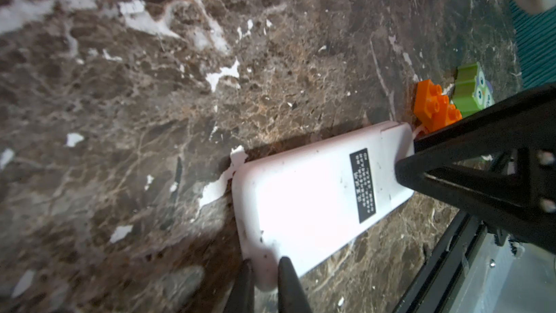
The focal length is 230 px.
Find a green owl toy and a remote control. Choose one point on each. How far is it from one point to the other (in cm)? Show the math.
Green owl toy: pixel (473, 90), depth ≈ 24.1 cm
Remote control: pixel (312, 196), depth ≈ 10.7 cm
Difference across the image ≈ 21.1 cm
Depth difference = 24.1 − 10.7 = 13.4 cm
Distance = √(difference across the image² + depth difference²) = √(21.1² + 13.4²) = 25.0 cm
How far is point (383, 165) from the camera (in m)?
0.140
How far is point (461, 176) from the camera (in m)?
0.151
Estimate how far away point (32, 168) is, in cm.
7.1
